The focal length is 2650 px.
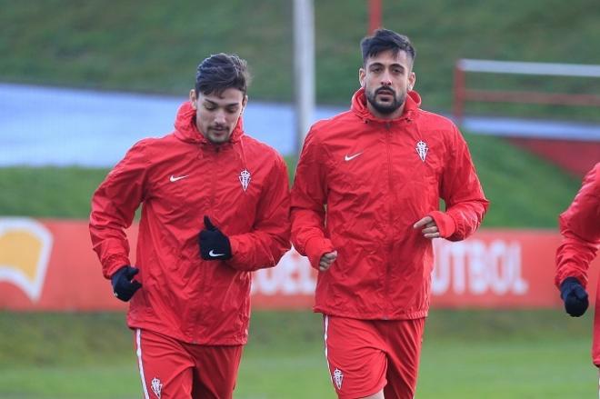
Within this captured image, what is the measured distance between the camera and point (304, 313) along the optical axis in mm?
37781

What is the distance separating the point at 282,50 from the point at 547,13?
1221 centimetres

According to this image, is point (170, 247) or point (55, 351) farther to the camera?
point (55, 351)

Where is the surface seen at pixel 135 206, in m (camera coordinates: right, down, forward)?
(-0.89, 0.04, 14.32)

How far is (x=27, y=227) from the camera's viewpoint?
31609 millimetres

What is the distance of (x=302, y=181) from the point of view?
14.4 m

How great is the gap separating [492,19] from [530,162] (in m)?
21.2

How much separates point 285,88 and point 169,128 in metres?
14.5

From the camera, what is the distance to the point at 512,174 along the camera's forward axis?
172 ft

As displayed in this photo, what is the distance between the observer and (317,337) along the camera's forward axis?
37.6 metres

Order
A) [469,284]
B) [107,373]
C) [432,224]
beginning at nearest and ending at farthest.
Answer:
[432,224], [107,373], [469,284]

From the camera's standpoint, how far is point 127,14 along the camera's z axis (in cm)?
6519

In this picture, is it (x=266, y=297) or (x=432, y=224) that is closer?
(x=432, y=224)

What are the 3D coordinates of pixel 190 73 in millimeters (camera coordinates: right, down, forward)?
(-2493, -2876, 60344)

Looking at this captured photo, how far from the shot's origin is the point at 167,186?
14.0m

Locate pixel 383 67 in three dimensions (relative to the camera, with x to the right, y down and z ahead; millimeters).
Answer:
(439, -696, 14000)

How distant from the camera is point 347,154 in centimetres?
1416

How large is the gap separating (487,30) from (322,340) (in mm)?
37199

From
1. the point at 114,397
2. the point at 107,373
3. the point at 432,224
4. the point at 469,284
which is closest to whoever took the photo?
the point at 432,224

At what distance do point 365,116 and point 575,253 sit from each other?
1773 millimetres

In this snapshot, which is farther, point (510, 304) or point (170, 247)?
point (510, 304)

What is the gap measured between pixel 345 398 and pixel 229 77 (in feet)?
5.81

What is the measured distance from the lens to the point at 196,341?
45.2 ft
